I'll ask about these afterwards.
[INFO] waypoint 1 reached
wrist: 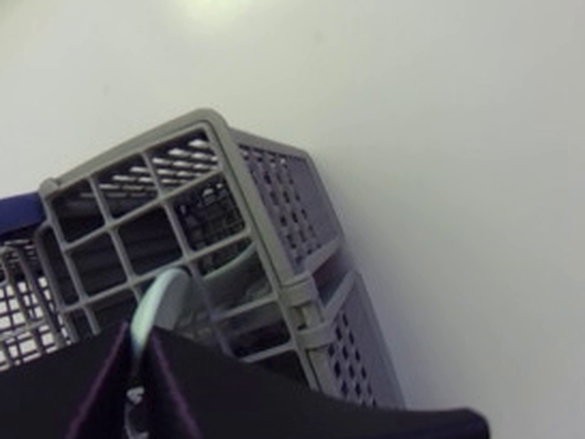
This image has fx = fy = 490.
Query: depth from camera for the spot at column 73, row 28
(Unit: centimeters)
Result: 26.1 cm
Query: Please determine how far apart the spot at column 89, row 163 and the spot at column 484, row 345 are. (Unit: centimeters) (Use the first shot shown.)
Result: 19.8 cm
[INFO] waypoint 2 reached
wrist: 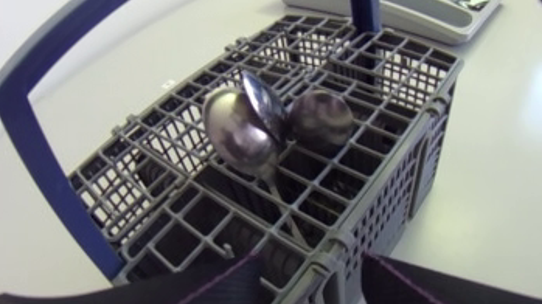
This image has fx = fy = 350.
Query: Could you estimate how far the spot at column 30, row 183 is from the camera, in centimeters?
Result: 38.3 cm
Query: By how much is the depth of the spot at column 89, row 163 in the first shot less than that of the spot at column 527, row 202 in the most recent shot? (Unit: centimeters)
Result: 11.1 cm
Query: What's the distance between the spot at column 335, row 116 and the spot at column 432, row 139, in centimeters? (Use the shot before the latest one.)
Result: 4.8 cm
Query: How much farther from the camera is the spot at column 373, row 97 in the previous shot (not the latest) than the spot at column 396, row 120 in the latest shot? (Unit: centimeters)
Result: 5.5 cm
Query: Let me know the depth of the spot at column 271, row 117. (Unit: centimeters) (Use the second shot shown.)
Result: 15.2 cm
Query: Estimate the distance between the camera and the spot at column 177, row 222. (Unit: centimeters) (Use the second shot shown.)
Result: 14.7 cm
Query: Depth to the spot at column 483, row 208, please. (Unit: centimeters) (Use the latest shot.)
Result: 24.6 cm
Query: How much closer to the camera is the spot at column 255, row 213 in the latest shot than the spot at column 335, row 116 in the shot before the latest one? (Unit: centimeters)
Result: 6.5 cm
